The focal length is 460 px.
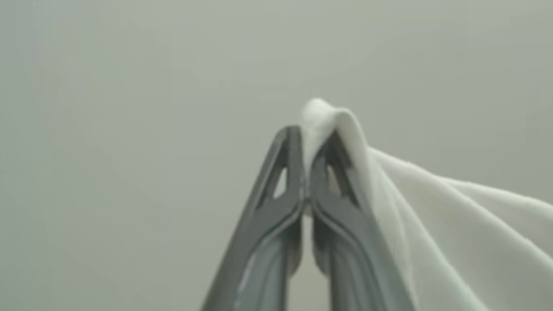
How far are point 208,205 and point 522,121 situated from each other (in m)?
0.46

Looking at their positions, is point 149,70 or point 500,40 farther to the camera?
point 500,40

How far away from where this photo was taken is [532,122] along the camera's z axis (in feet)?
2.11

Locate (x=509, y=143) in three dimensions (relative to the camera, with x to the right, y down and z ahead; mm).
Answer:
(334, -18, 637)

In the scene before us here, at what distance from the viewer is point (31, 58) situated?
541 millimetres

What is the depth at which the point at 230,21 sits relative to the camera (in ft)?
1.89

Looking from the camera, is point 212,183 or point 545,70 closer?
point 212,183

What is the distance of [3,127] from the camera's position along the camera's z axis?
0.54 m

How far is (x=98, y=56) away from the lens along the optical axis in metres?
0.55

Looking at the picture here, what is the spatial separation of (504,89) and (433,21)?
5.67 inches

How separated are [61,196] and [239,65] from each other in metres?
0.27

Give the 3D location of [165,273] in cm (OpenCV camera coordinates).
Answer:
(-13.5, 14.3, 56.7)

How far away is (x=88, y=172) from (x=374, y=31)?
0.41 m

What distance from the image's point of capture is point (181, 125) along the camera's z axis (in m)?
0.57

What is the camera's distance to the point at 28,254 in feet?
1.78

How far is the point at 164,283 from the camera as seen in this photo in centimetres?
56.7
